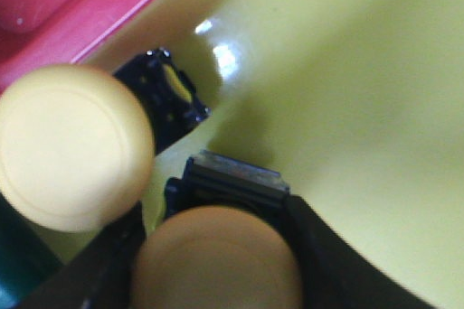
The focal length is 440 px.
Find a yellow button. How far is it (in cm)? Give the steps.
Position in the image: (70, 135)
Edges: (28, 74), (112, 220)
Span in pixels = √((112 − 28)² + (220 − 74)²) = 168 px
Physical span ≈ 3.6 cm
Depth = focal length × physical span ÷ span in pixels = 440 × 3.6 ÷ 168 = 9.4 cm
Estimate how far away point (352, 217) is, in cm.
17.7
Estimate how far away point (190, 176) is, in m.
0.111
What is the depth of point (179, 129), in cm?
14.1
